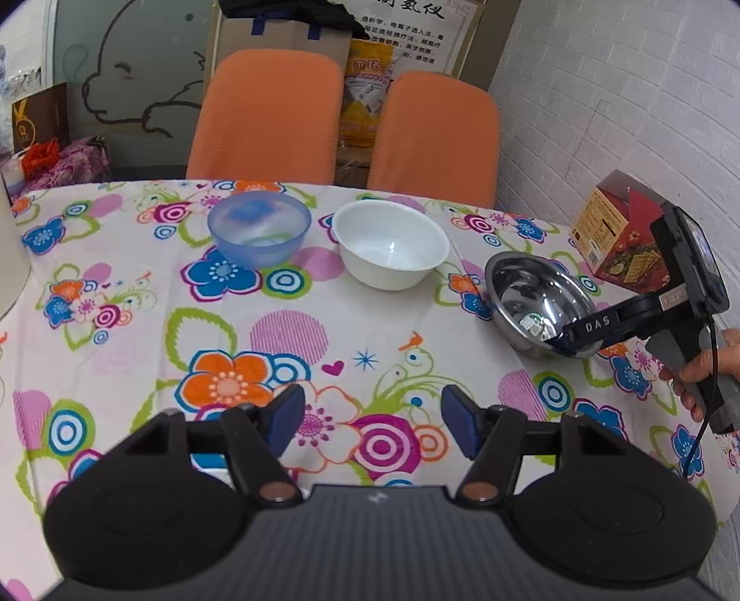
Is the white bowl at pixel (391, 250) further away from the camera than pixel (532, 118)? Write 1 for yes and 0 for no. 0
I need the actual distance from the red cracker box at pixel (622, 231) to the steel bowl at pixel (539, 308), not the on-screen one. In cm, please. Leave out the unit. 21.4
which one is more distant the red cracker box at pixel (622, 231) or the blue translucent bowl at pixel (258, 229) red cracker box
